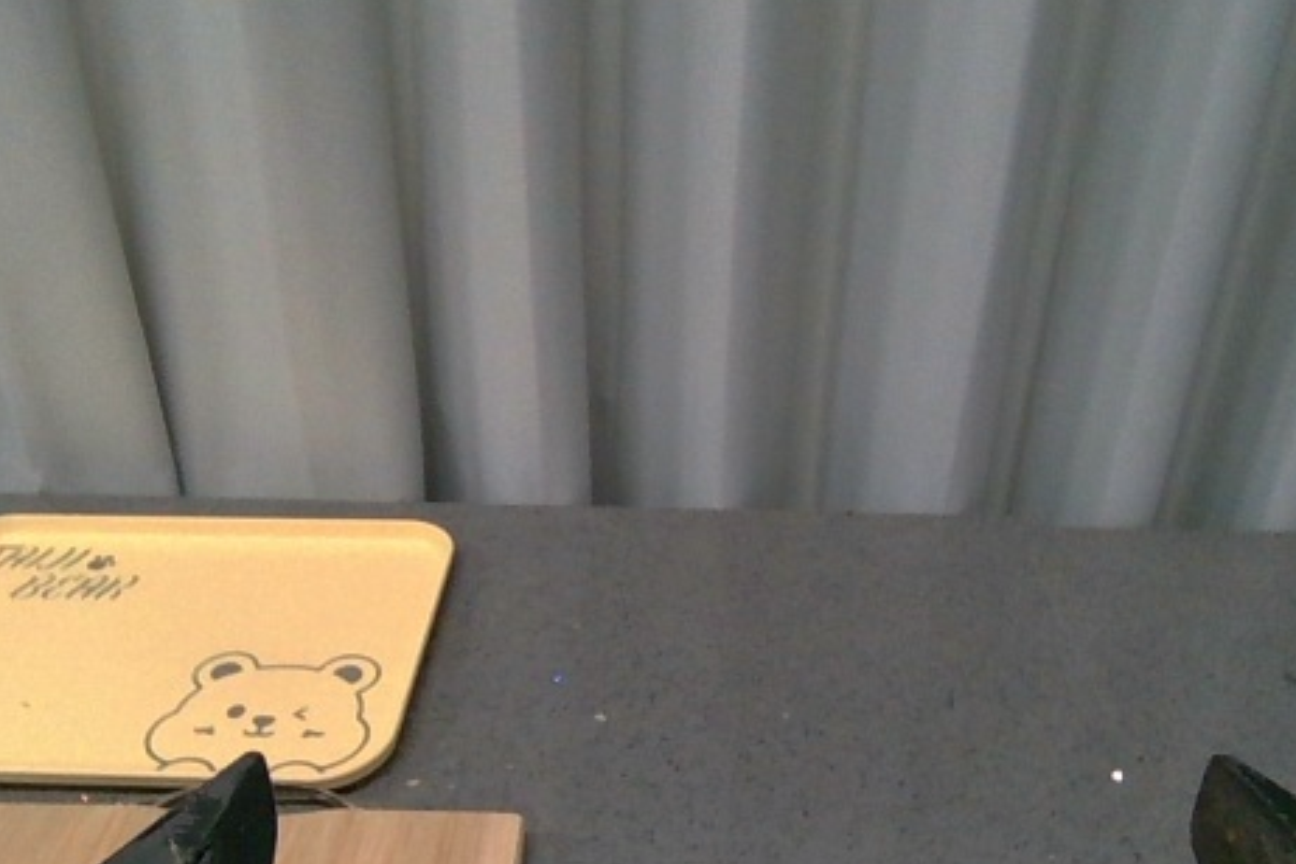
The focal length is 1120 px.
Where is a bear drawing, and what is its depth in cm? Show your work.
Position in the image: (290, 713)
Edges: (170, 712), (363, 717)
Size in pixels = √((363 - 170)² + (717 - 712)²) = 193 px
True size ≈ 9.7 cm
Distance = focal length × true size / size in pixels = 1120 × 9.7 / 193 = 56.3 cm
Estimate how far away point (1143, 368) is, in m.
0.668
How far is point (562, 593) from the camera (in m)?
0.648
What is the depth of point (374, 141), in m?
0.630
